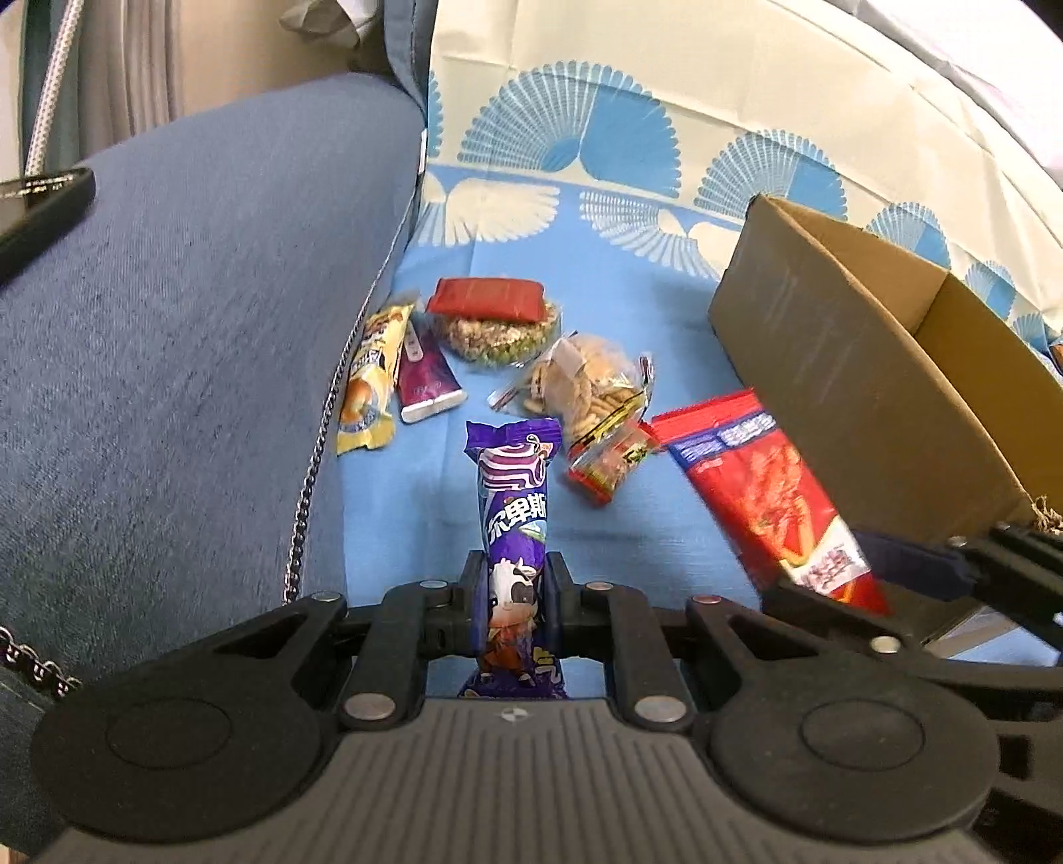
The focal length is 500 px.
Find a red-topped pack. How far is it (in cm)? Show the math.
Pixel: (485, 298)
Endpoints: (433, 293), (545, 303)
Apparent size = sqrt((545 - 433)^2 + (303 - 293)^2) = 112 px
Real size: about 7.9 cm
Distance from the camera = focal length * real size / apparent size = 500 * 7.9 / 112 = 35.3 cm
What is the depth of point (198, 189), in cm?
13.9
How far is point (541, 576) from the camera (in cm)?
14.0
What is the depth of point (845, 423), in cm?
23.7
